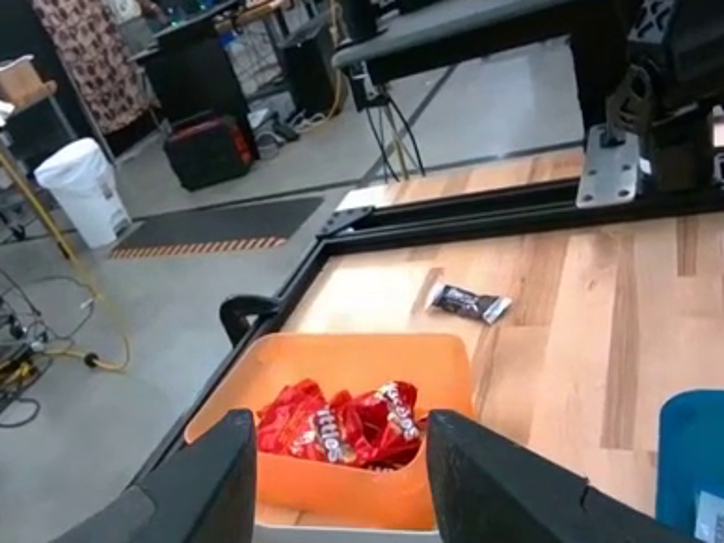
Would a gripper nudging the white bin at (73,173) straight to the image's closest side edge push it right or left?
left

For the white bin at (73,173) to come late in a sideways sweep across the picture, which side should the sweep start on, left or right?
right

